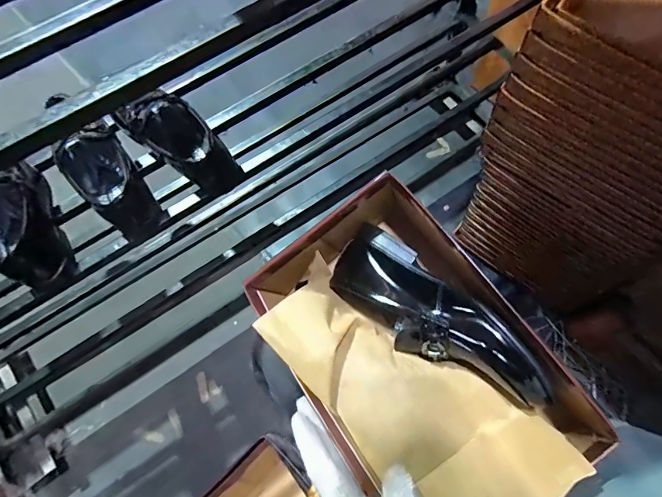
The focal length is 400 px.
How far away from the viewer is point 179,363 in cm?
125.3

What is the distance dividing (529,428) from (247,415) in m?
0.909

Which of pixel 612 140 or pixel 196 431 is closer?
pixel 612 140

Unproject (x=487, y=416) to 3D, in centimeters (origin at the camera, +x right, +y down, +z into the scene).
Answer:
(16.0, 17.1, 39.5)

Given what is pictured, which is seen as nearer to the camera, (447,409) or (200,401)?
(447,409)

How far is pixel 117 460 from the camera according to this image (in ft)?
3.606

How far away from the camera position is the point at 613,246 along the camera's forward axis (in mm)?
696

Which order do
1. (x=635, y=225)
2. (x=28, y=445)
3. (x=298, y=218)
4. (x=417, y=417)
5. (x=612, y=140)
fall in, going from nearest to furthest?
(x=417, y=417) < (x=612, y=140) < (x=635, y=225) < (x=298, y=218) < (x=28, y=445)

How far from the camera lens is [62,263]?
2.009ft

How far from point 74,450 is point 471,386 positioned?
3.768 ft

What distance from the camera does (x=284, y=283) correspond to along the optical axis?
531 mm

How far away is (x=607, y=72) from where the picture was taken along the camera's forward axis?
0.435 m

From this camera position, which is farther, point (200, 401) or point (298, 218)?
point (200, 401)

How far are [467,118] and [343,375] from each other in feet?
3.389

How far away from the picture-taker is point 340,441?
376mm

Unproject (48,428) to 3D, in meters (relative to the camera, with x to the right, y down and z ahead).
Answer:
(-0.693, 0.445, 1.070)

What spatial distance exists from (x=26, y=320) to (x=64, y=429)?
15.86 inches

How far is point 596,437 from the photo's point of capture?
0.330 m

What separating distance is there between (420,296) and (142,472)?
997 millimetres

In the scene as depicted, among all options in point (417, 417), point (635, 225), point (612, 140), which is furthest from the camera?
point (635, 225)

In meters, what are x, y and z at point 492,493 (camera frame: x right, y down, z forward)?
(0.139, 0.209, 0.331)

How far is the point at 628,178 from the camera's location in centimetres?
54.6

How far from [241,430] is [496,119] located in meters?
0.989
